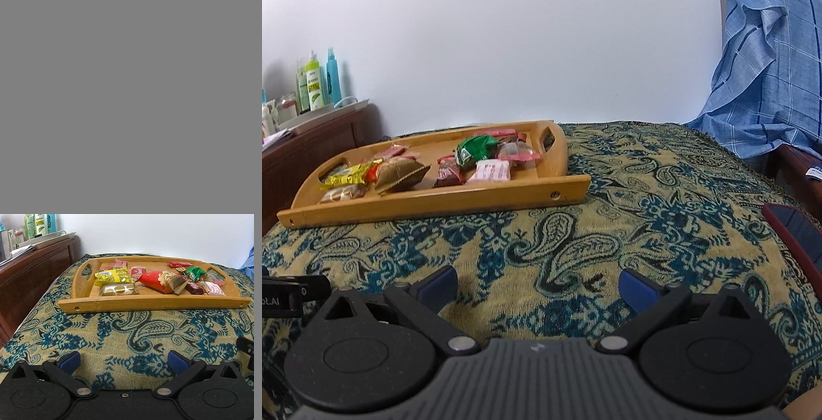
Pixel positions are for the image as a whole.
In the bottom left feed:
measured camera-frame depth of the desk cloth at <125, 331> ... 18.8 cm.
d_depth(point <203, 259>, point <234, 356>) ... 45.2 cm.
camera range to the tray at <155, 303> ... 21.0 cm.
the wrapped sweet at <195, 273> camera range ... 28.0 cm.
